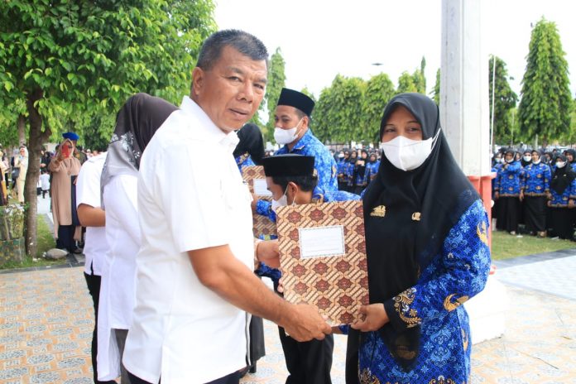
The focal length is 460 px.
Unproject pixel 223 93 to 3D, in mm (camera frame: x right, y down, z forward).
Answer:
(-241, -372, 1740)

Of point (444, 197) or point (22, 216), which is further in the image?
point (22, 216)

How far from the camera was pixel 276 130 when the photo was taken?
3.80 meters

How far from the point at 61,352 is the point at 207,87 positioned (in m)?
3.87

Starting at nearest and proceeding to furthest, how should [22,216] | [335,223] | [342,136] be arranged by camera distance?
[335,223]
[22,216]
[342,136]

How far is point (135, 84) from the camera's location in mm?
7633

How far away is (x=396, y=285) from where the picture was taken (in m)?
2.02

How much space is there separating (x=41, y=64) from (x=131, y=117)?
5.25 m

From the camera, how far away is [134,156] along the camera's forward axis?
2.44 m

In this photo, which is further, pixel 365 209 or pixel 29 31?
pixel 29 31

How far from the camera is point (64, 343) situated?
4746 mm

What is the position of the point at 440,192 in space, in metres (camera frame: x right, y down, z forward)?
(0.65, 0.00, 1.97)

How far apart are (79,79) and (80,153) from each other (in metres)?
5.24

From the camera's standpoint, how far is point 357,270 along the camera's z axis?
6.32 feet

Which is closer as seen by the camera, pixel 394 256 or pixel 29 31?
pixel 394 256

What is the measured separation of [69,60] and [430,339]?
672cm

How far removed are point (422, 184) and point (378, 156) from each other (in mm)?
16478

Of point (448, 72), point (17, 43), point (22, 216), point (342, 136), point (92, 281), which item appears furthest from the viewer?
point (342, 136)

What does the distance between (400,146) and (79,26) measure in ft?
21.4

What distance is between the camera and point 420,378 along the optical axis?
198 cm

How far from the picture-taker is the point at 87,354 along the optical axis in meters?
4.48

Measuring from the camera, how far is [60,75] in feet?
22.7

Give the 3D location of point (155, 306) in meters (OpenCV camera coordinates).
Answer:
(-0.46, 0.40, 1.61)
